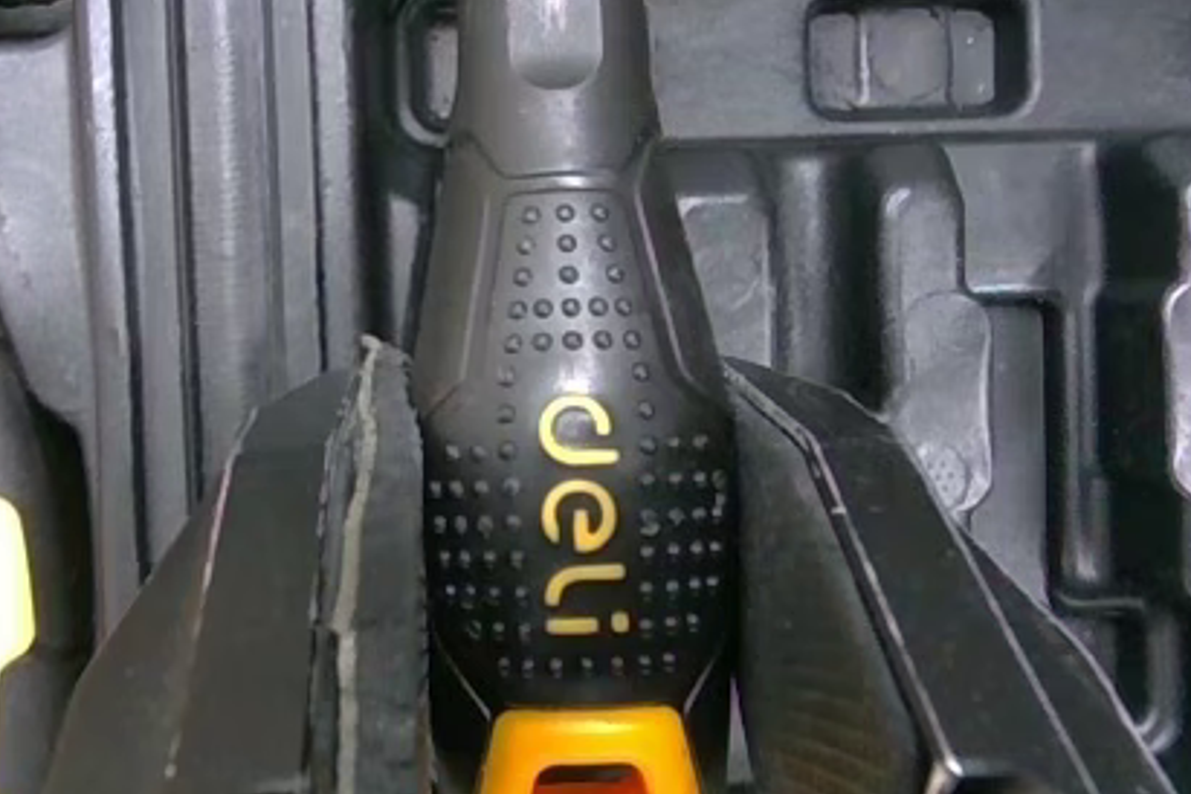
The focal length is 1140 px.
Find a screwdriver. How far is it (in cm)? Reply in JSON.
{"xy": [572, 410], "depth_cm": 8.1}
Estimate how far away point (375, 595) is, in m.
0.065
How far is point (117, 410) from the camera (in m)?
0.101
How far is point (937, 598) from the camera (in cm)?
6.4
